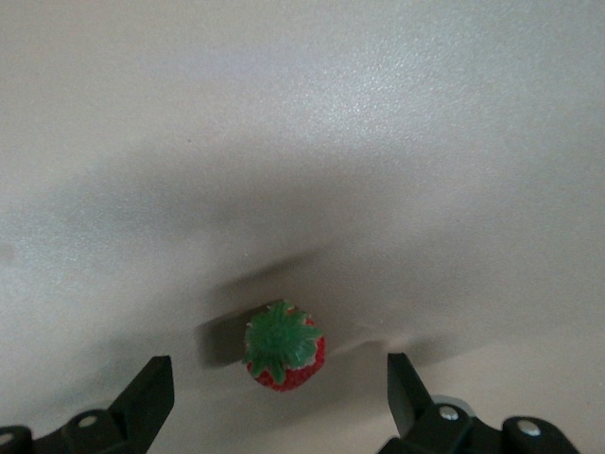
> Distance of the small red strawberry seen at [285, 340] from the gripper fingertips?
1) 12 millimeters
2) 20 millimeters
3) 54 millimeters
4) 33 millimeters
4
